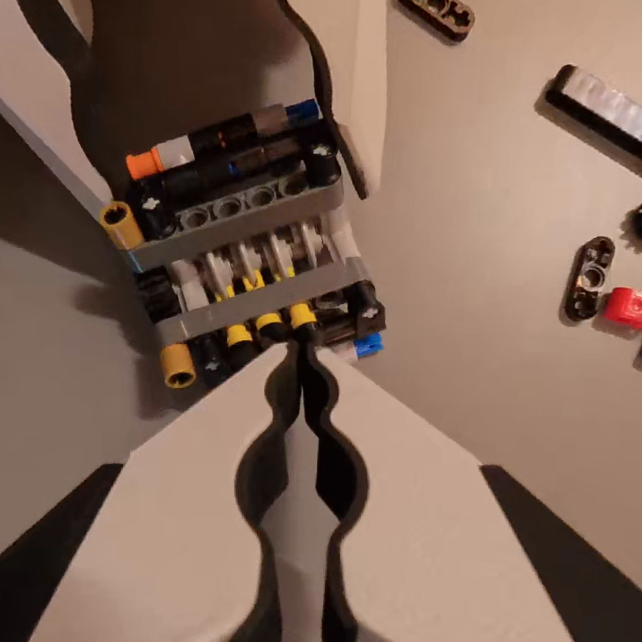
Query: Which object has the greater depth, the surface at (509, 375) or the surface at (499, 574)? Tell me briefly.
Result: the surface at (509, 375)
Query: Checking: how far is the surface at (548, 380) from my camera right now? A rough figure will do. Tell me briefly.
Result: Maybe 7 in.
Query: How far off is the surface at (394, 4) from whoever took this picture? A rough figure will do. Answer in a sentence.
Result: The camera is 7 in from the surface at (394, 4).
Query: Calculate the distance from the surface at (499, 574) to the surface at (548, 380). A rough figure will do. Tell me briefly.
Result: About 4 in.
